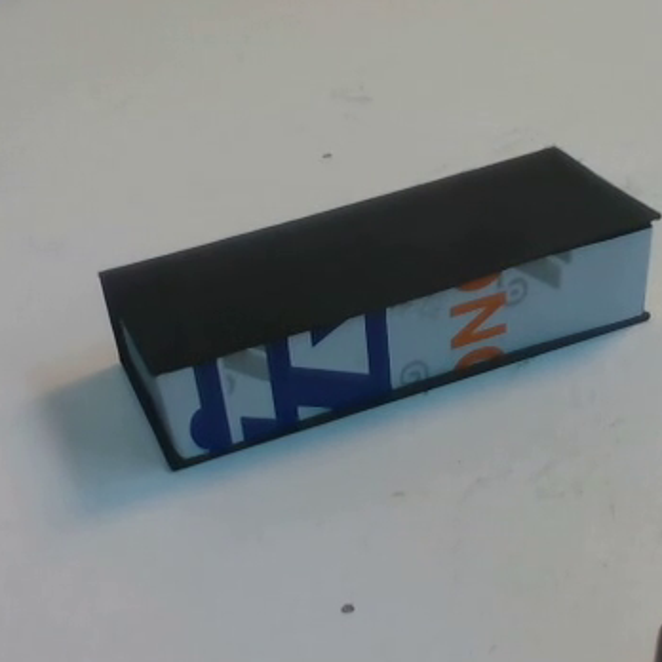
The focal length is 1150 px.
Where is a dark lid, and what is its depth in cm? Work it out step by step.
Position in the image: (202, 303)
Opposite edges: (124, 325), (616, 189)
Span in the image = sqrt((616 - 124)**2 + (325 - 189)**2) = 510 px
Real span ~ 16.3 cm
Depth = focal length * real span / span in the image = 1150 * 16.3 / 510 = 36.8 cm
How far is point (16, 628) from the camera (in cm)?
30.8
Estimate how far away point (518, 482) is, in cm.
31.9
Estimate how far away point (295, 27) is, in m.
0.596
